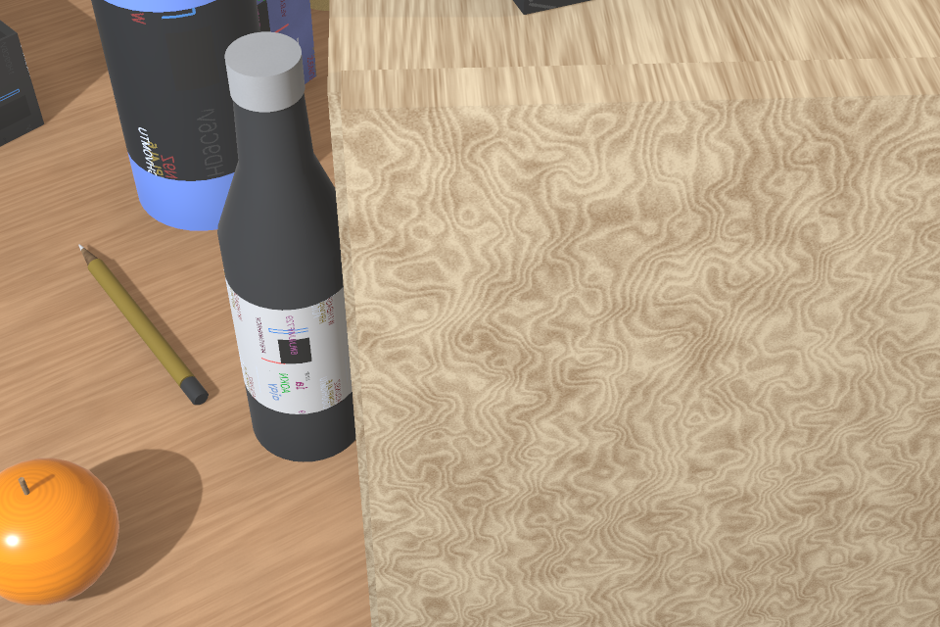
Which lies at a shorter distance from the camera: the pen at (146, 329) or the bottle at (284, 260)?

The bottle.

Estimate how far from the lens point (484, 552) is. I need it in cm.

47.0 centimeters.

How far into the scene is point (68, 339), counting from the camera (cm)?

69.0 centimeters.

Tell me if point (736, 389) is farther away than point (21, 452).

No.

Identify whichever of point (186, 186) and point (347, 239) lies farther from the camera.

Point (186, 186).

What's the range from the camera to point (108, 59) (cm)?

68.2 centimeters.

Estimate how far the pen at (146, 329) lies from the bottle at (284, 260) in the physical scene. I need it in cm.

18.4 centimeters.

